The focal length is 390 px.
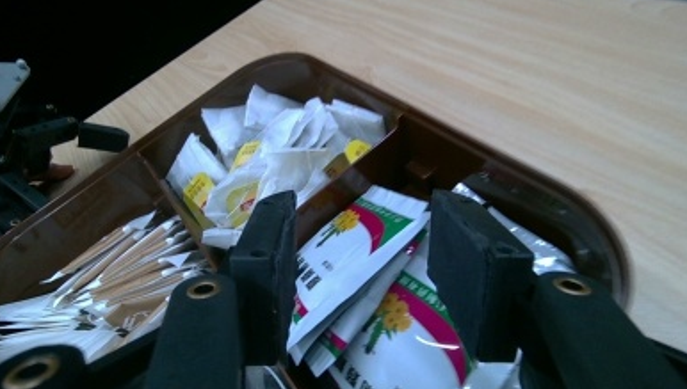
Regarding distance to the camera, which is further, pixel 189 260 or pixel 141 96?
pixel 141 96

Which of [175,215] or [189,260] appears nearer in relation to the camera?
[189,260]

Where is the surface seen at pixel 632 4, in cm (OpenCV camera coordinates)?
(21.7, -14.3, 29.5)

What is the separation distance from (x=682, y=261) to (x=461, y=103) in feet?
0.51

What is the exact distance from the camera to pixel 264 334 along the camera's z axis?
0.239 ft

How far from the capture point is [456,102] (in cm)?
28.4

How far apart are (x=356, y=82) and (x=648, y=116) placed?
0.17 m

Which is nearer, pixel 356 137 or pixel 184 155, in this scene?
pixel 356 137

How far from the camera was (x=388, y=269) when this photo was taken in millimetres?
163

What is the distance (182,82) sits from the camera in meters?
0.41

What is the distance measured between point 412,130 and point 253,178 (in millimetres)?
90

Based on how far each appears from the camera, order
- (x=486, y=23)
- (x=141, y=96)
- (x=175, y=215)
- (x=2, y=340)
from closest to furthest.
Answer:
(x=2, y=340) → (x=175, y=215) → (x=486, y=23) → (x=141, y=96)

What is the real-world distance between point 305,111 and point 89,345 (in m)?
0.17

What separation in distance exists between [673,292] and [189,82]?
0.42 m

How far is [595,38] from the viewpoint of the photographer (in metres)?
0.28

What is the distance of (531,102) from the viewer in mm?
265

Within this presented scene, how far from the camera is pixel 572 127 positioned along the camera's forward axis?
24.4cm

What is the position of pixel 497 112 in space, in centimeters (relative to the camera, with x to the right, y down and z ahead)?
(10.5, -5.6, 26.7)

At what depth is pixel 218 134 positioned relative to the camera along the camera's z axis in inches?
10.06

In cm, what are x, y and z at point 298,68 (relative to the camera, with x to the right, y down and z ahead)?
(-3.1, -8.7, 26.4)

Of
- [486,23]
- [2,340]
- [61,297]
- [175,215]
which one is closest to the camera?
[2,340]

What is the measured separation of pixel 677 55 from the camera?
256mm

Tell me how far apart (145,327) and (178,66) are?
35.0 centimetres
